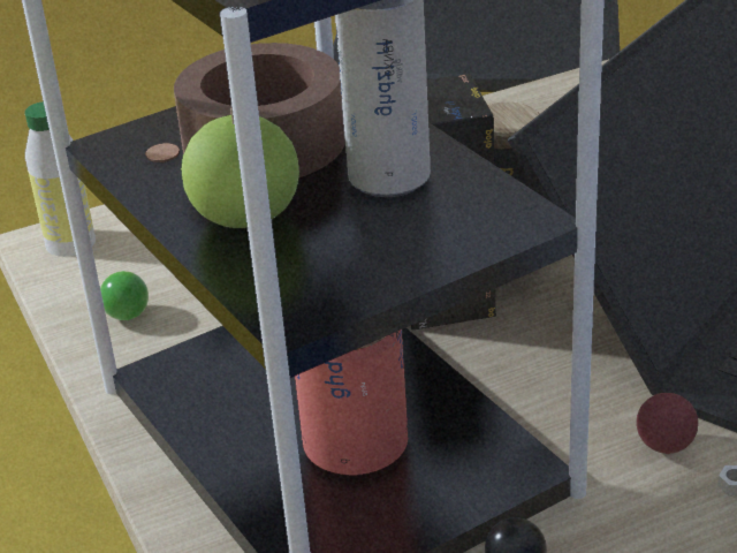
How much farther than the ball seen at (124,295) is the spot at (526,85) from the camera? Roughly is fine. Don't use digits.
Answer: Thirty-three centimetres
Is the spot at (350,152) set back farther from the camera than the spot at (52,172)? Return a boolean.
Answer: False
Looking at this photo, what's the depth of the coin seen at (162,152)? Roughly is fine. Don't use digits.
Answer: Ninety-six centimetres
Is the spot at (700,194) more remote from the camera than the nut seen at (731,476)? Return a boolean.
Answer: True
Need depth of the spot at (382,530) from the camera. Roughly is fine. Don't use digits.
Answer: Ninety-four centimetres
